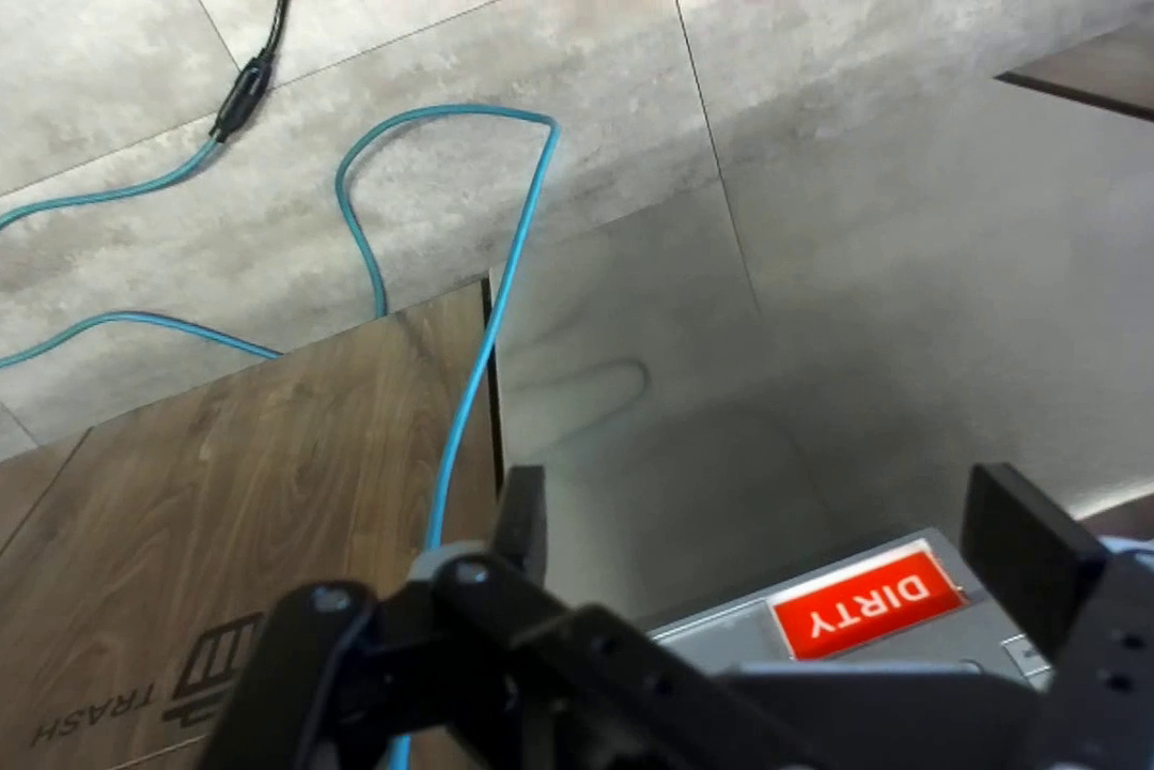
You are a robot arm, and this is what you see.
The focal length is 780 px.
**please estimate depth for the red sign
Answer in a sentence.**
From where the picture was taken, the red sign is about 0.358m away.

